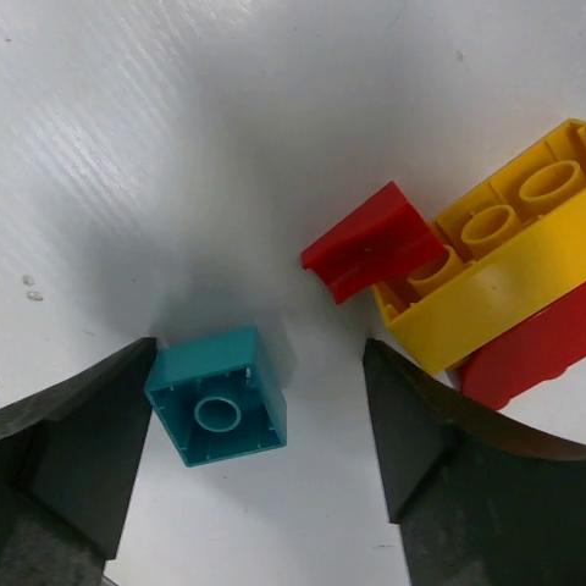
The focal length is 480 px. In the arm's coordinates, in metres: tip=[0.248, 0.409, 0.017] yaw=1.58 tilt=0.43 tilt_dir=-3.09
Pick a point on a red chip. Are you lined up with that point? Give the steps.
Red chip: at (371, 238)
Going straight down, the gripper lands at: (259, 350)
Offset right in the picture ≈ 0.028 m
Offset up in the picture ≈ 0.043 m
Picture right, in the arm's axes = (cos(yaw), sin(yaw)) = (cos(1.58), sin(1.58)) = (-0.009, 1.000)
Picture up, in the arm's axes = (-sin(yaw), cos(yaw)) = (-1.000, -0.009)
Move = offset right × picture right + offset up × picture up = 0.028 × (-0.009, 1.000) + 0.043 × (-1.000, -0.009) = (-0.043, 0.028) m
Goal = tip + move = (0.248, 0.409) + (-0.043, 0.028) = (0.205, 0.437) m
Length of the move = √((-0.043)² + 0.028²) = 0.051 m
Lined up (within 0.02 m)? 0.051 ≥ 0.02, so no
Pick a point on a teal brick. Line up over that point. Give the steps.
Teal brick: at (220, 396)
Going straight down, the gripper lands at: (259, 350)
Offset right in the picture ≈ -0.010 m
Offset up in the picture ≈ 0.000 m
Picture right, in the arm's axes = (cos(yaw), sin(yaw)) = (cos(1.58), sin(1.58)) = (-0.009, 1.000)
Picture up, in the arm's axes = (-sin(yaw), cos(yaw)) = (-1.000, -0.009)
Move = offset right × picture right + offset up × picture up = -0.010 × (-0.009, 1.000) + 0.000 × (-1.000, -0.009) = (0.000, -0.010) m
Goal = tip + move = (0.248, 0.409) + (0.000, -0.010) = (0.248, 0.399) m
Length of the move = √(0.000² + (-0.010)²) = 0.010 m
Lined up before the move (within 0.02 m)? 0.010 < 0.02, so yes
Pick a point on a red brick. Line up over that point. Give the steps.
Red brick: at (560, 343)
Going straight down, the gripper lands at: (259, 350)
Offset right in the picture ≈ 0.071 m
Offset up in the picture ≈ 0.023 m
Picture right, in the arm's axes = (cos(yaw), sin(yaw)) = (cos(1.58), sin(1.58)) = (-0.009, 1.000)
Picture up, in the arm's axes = (-sin(yaw), cos(yaw)) = (-1.000, -0.009)
Move = offset right × picture right + offset up × picture up = 0.071 × (-0.009, 1.000) + 0.023 × (-1.000, -0.009) = (-0.024, 0.071) m
Goal = tip + move = (0.248, 0.409) + (-0.024, 0.071) = (0.224, 0.480) m
Length of the move = √((-0.024)² + 0.071²) = 0.075 m
Lined up before the move (within 0.02 m)? 0.075 ≥ 0.02, so no
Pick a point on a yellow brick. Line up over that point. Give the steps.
Yellow brick: at (524, 238)
Going straight down, the gripper lands at: (259, 350)
Offset right in the picture ≈ 0.057 m
Offset up in the picture ≈ 0.048 m
Picture right, in the arm's axes = (cos(yaw), sin(yaw)) = (cos(1.58), sin(1.58)) = (-0.009, 1.000)
Picture up, in the arm's axes = (-sin(yaw), cos(yaw)) = (-1.000, -0.009)
Move = offset right × picture right + offset up × picture up = 0.057 × (-0.009, 1.000) + 0.048 × (-1.000, -0.009) = (-0.049, 0.057) m
Goal = tip + move = (0.248, 0.409) + (-0.049, 0.057) = (0.199, 0.466) m
Length of the move = √((-0.049)² + 0.057²) = 0.075 m
Lined up before the move (within 0.02 m)? 0.075 ≥ 0.02, so no
